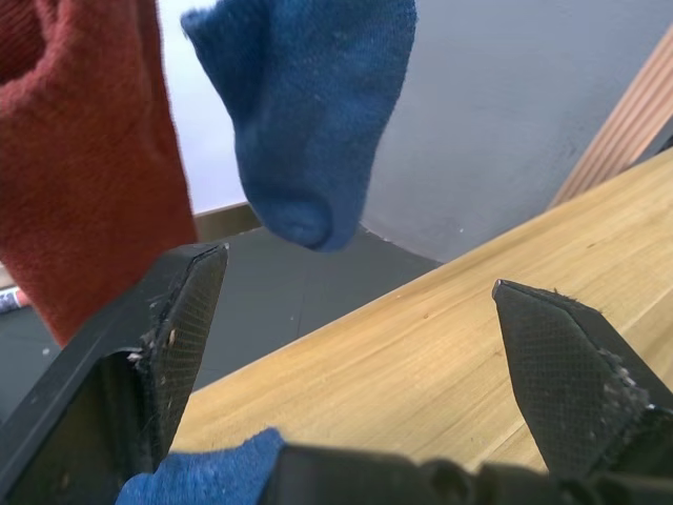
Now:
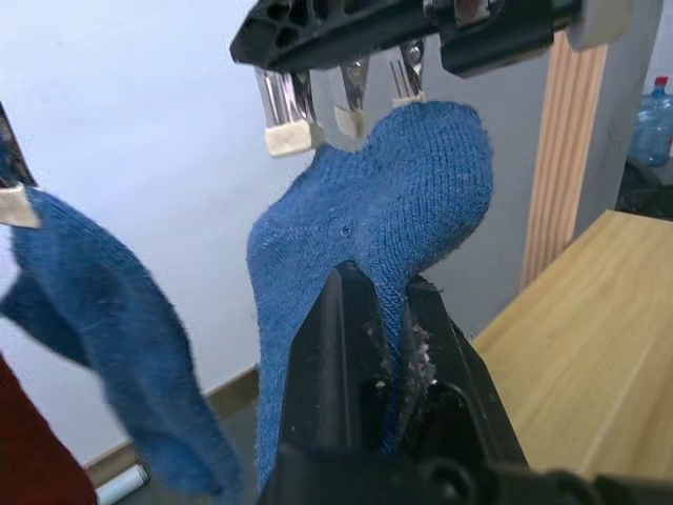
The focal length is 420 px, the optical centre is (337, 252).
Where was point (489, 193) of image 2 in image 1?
moved
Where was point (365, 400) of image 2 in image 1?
on the gripper
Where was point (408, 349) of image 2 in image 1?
on the gripper
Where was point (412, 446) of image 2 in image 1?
on the gripper
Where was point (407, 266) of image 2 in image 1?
moved
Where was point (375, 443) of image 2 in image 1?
on the gripper
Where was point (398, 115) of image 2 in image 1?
out of view
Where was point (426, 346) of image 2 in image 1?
on the gripper
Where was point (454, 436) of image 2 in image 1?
on the gripper
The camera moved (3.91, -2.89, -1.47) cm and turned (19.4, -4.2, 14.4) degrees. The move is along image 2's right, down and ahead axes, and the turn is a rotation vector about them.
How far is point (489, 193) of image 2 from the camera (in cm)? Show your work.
In image 1: it moved, so can't triangulate
Depth ≈ 8.6 cm
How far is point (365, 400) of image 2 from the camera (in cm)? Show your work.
In image 1: it moves with the camera, so can't triangulate
Depth ≈ 6.1 cm
